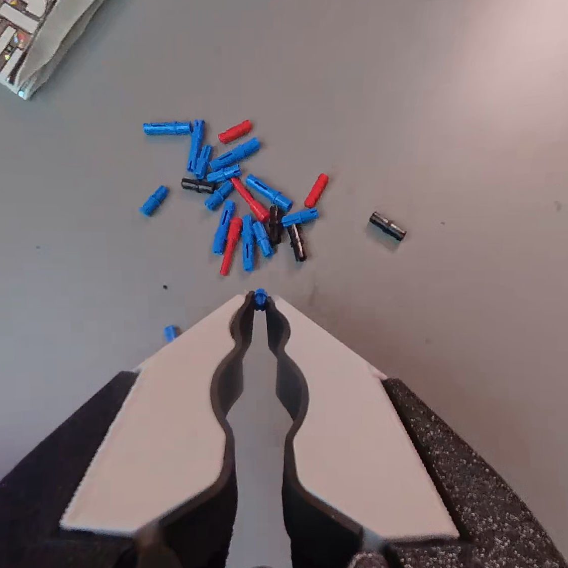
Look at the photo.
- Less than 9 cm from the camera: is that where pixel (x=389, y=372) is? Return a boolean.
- false
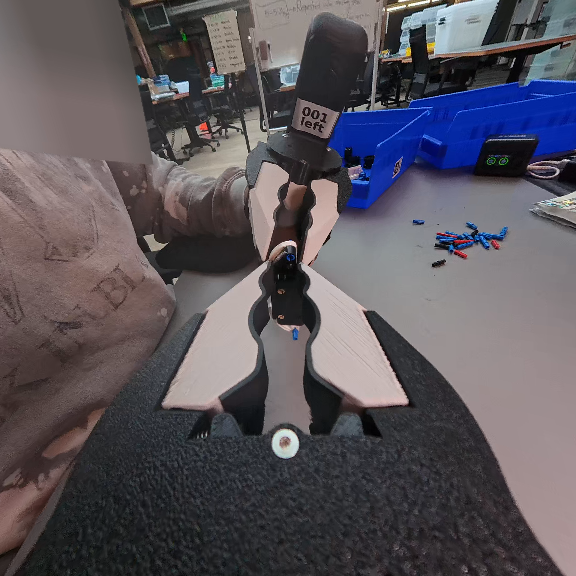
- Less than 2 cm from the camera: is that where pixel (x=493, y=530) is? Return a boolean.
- false
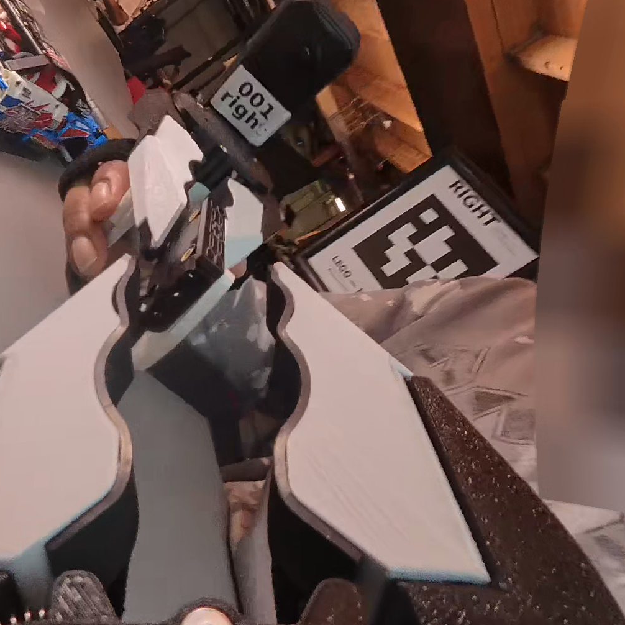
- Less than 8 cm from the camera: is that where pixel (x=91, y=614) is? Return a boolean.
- true
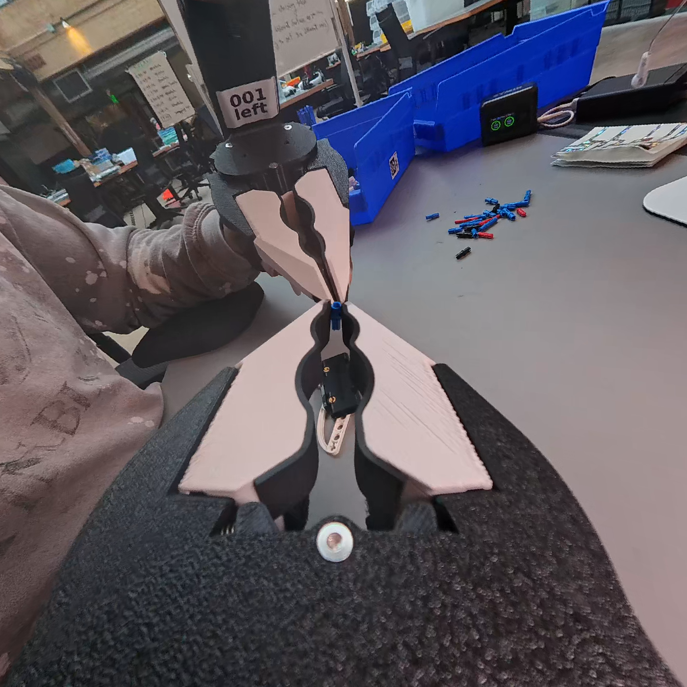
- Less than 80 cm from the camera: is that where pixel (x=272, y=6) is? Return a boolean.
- false
